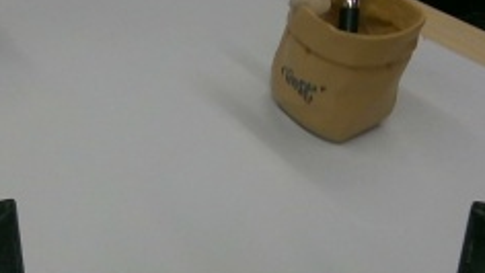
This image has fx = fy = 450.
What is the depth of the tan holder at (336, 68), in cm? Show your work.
Actual span ~ 7.4 cm
Opposite edges: (284, 36), (400, 79)
Span in the image = sqrt((400 - 284)**2 + (79 - 36)**2) = 124 px
Distance = focal length * actual span / span in the image = 450 * 7.4 / 124 = 26.9 cm
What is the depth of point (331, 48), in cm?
24.9
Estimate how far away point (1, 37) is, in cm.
38.8
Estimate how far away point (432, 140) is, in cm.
29.7
